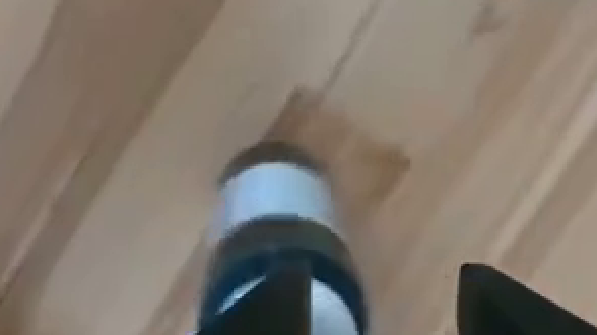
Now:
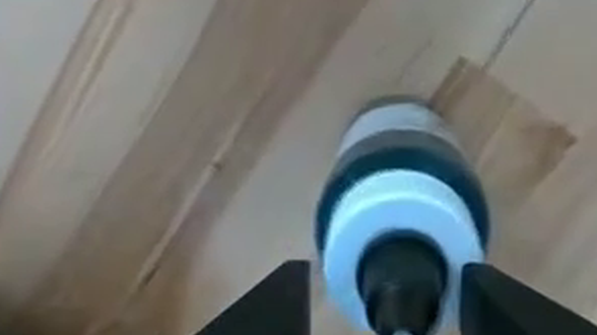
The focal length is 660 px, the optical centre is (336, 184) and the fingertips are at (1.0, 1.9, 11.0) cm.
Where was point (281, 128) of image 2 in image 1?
[120, 165]
